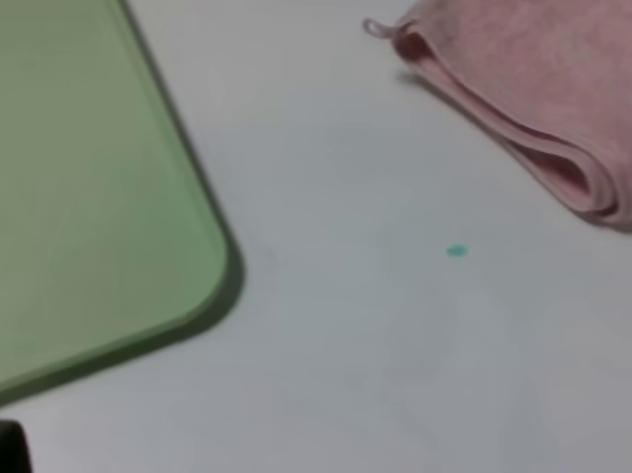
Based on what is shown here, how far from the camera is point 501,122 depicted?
0.420 metres

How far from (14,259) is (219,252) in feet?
0.282

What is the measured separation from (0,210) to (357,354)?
170mm

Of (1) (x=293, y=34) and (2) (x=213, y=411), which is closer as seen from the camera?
(2) (x=213, y=411)

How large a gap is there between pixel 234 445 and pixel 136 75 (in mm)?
197

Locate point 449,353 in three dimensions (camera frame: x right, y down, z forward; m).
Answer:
(0.054, 0.047, 0.363)

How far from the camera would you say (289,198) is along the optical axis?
1.337ft

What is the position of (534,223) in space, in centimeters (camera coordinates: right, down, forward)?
(9.7, -0.6, 39.7)

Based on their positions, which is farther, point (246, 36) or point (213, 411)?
point (246, 36)

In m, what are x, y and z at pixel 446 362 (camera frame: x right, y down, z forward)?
(0.053, 0.051, 0.360)

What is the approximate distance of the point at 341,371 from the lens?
14.15 inches

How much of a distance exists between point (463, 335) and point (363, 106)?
131mm

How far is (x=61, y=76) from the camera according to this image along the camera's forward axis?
1.475ft

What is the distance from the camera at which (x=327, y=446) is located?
1.123 feet

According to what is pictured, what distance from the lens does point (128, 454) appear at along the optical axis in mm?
344

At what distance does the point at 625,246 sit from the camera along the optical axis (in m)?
0.390

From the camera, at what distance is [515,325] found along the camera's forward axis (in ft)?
1.212

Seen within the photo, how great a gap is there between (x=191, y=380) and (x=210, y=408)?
15mm

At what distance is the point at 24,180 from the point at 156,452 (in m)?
0.145

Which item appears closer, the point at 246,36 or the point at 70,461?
the point at 70,461

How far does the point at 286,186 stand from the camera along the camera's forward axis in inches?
16.19
